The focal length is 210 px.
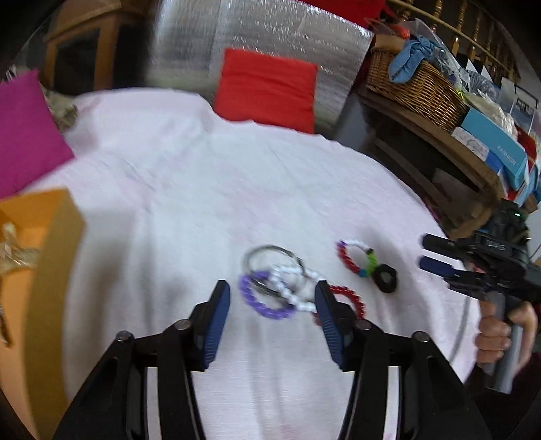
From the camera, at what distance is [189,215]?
0.244m

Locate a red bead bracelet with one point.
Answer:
[350,298]

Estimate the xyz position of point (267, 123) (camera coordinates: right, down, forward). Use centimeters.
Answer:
(-1.2, -38.3, 66.1)

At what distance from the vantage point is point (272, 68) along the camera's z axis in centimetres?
64.8

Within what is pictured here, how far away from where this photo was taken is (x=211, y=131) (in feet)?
1.538

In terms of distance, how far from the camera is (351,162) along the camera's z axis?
0.553 metres

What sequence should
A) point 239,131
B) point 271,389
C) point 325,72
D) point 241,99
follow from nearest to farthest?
point 271,389, point 239,131, point 241,99, point 325,72

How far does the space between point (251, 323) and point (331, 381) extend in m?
0.096

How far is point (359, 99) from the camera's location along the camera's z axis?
836 mm

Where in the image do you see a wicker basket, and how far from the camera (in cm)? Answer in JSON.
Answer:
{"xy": [416, 85], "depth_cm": 44.8}

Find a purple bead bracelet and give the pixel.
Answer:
(259, 306)

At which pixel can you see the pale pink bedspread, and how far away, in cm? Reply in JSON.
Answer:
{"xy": [236, 176], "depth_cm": 32.9}

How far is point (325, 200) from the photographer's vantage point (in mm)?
341

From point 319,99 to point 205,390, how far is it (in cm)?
108.3

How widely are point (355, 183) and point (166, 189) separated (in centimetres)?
38.8

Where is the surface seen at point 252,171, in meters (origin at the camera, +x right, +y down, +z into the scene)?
(-0.031, -0.106, 0.351)

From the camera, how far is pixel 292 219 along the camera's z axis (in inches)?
11.15

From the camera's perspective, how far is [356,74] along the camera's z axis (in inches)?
28.01

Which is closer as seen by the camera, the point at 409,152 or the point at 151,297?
the point at 151,297

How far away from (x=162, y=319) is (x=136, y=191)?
0.185 metres

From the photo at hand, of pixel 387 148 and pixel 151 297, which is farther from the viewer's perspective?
pixel 387 148

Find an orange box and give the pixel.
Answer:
(50,271)

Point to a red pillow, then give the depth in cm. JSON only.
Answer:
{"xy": [266, 88], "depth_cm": 64.8}
